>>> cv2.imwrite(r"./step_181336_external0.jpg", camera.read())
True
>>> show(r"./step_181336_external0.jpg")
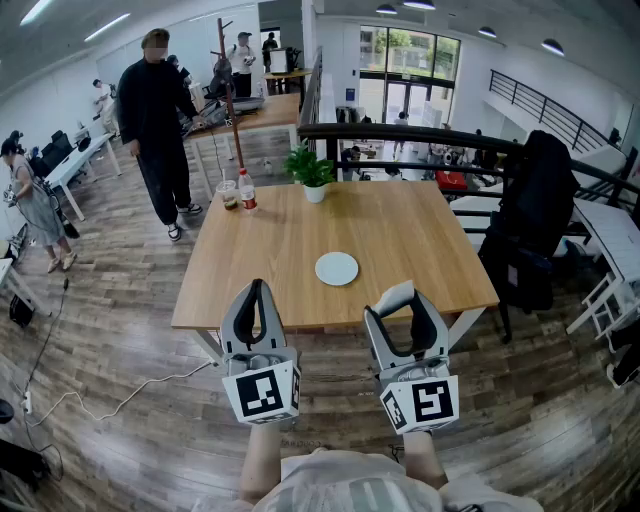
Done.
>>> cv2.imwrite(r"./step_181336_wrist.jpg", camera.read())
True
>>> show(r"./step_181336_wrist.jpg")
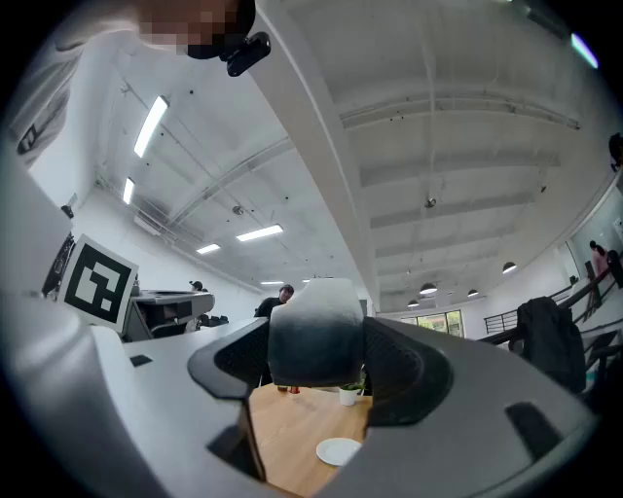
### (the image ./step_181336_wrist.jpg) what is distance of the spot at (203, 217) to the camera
3.73 meters

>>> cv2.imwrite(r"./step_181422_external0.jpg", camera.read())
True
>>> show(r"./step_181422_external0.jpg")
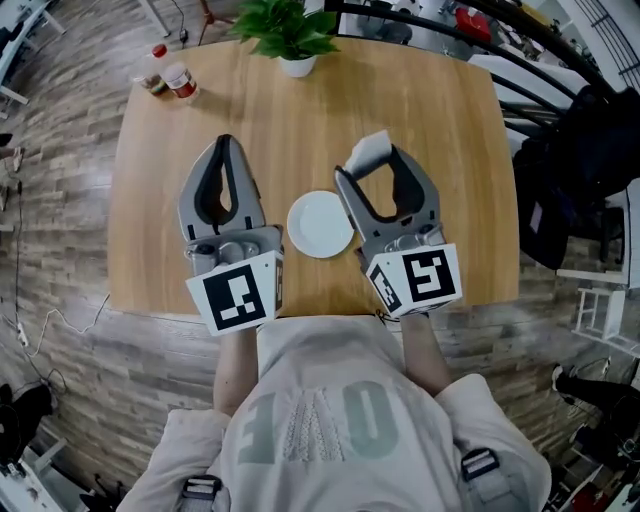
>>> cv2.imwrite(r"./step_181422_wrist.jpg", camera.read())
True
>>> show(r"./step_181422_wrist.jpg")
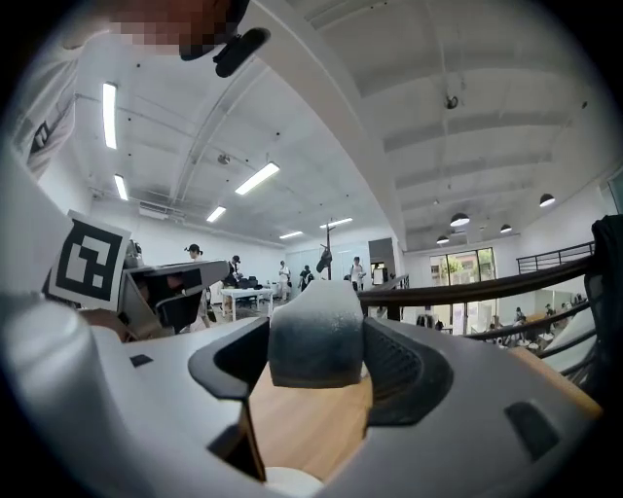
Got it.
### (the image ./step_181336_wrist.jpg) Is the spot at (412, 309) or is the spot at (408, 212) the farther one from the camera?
The spot at (412, 309)

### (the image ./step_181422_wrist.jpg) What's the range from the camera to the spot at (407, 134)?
2.31 meters

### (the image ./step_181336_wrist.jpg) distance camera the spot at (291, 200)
3.24 meters

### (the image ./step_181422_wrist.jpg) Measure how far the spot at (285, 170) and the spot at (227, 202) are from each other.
2.62 meters

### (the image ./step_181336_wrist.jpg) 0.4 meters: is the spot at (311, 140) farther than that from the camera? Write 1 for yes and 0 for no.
1

